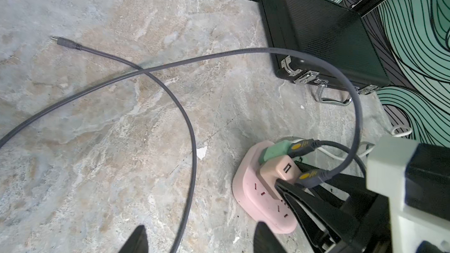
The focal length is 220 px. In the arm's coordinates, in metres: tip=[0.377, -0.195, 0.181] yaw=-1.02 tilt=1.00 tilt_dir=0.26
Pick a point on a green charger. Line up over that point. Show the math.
Green charger: at (275, 150)
Spot straight below the gripper: (136, 228)
Error right in the picture ≈ 0.158 m
Error up in the picture ≈ 0.083 m
Picture right, in the arm's axes = (cos(yaw), sin(yaw)) = (cos(-1.02), sin(-1.02)) = (0.523, -0.852)
Picture up, in the arm's axes = (-sin(yaw), cos(yaw)) = (0.852, 0.523)
Move = error right × picture right + error up × picture up = 0.158 × (0.523, -0.852) + 0.083 × (0.852, 0.523) = (0.153, -0.091) m
New position = tip + move = (0.377, -0.195) + (0.153, -0.091) = (0.530, -0.286) m
Distance to move = √(0.153² + (-0.091)²) = 0.178 m
Lined up before moving (within 0.02 m)? 0.178 ≥ 0.02, so no
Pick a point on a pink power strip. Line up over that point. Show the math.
Pink power strip: at (255, 200)
Spot straight below the gripper: (136, 228)
Error right in the picture ≈ 0.140 m
Error up in the picture ≈ 0.028 m
Picture right, in the arm's axes = (cos(yaw), sin(yaw)) = (cos(-1.02), sin(-1.02)) = (0.523, -0.852)
Picture up, in the arm's axes = (-sin(yaw), cos(yaw)) = (0.852, 0.523)
Move = error right × picture right + error up × picture up = 0.140 × (0.523, -0.852) + 0.028 × (0.852, 0.523) = (0.097, -0.105) m
New position = tip + move = (0.377, -0.195) + (0.097, -0.105) = (0.474, -0.300) m
Distance to move = √(0.097² + (-0.105)²) = 0.143 m
Lined up before moving (within 0.02 m)? 0.143 ≥ 0.02, so no
